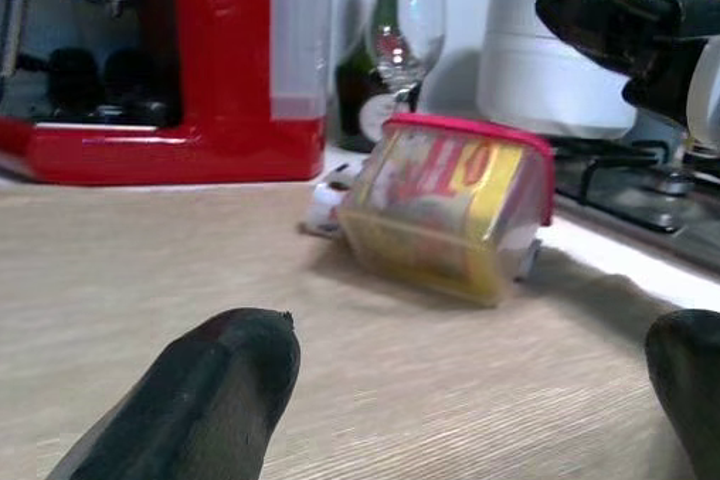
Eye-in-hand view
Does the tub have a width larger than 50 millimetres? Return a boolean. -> true
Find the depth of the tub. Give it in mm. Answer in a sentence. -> The distance between the camera and the tub comes out to 261 millimetres.
